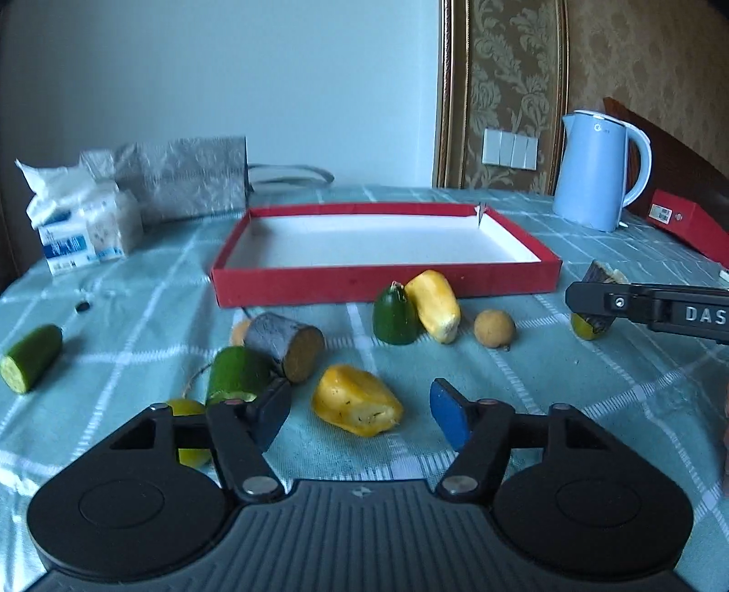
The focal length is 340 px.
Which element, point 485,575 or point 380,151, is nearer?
point 485,575

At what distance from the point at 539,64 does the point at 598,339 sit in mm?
814

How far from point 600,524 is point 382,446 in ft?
0.41

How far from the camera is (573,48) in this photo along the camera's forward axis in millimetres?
651

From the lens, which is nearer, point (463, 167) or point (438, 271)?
point (438, 271)

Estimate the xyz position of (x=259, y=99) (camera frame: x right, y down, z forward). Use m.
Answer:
(-0.233, -0.467, 0.653)

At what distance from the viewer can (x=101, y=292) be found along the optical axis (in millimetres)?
276

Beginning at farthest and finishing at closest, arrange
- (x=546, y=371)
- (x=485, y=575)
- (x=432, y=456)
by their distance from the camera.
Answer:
(x=546, y=371)
(x=432, y=456)
(x=485, y=575)

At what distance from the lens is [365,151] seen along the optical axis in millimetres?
769

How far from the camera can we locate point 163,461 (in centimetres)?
6.1

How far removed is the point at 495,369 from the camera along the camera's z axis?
21.0 centimetres

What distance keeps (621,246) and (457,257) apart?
374mm

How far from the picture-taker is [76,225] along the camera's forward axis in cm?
30.0

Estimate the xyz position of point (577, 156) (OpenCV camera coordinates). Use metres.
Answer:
(0.417, -0.283, 0.516)

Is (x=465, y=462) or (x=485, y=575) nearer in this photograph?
(x=485, y=575)

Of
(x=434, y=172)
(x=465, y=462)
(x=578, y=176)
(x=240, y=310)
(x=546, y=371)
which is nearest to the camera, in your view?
(x=465, y=462)

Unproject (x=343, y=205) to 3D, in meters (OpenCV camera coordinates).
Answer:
(-0.022, -0.124, 0.416)

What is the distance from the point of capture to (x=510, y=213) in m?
0.55

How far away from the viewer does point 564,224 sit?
52.6cm

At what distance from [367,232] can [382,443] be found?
0.981ft

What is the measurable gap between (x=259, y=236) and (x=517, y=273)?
11.45 inches

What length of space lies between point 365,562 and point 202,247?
39.3cm

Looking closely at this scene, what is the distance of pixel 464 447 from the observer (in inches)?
2.91
